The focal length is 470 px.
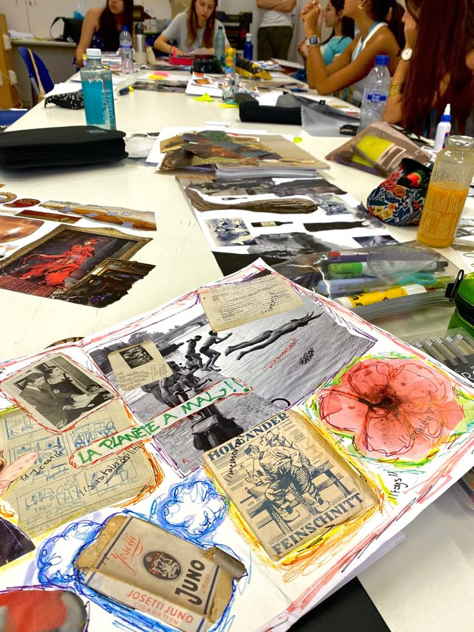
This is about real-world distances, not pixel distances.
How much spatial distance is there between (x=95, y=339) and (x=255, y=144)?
84 centimetres

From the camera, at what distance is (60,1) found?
14.3 feet

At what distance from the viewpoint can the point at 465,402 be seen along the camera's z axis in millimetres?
423

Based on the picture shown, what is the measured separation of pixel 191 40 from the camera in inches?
130

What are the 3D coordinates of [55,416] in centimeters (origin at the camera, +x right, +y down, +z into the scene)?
(-16, 9, 41)

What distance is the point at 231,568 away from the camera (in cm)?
31

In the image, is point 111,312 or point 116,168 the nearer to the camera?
point 111,312

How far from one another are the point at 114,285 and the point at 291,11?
520 centimetres

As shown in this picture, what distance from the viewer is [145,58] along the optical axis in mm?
2766

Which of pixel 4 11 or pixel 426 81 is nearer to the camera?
pixel 426 81

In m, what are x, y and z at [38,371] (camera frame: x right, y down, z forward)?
(-0.19, 0.05, 0.45)

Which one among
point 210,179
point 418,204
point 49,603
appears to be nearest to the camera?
point 49,603

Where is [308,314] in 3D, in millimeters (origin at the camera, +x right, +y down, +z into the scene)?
(83, -2, 544)

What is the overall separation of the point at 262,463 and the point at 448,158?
0.57 metres

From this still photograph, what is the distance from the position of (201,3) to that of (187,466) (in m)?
3.49

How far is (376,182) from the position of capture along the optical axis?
1.05 metres

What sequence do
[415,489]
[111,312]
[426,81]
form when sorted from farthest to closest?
[426,81] > [111,312] > [415,489]

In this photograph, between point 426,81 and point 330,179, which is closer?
point 330,179

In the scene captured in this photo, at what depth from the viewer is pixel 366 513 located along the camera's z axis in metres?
0.34

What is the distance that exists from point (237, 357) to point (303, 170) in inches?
28.0

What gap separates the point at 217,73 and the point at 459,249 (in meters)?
2.16

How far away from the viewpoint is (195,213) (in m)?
0.86

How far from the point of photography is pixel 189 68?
2652 millimetres
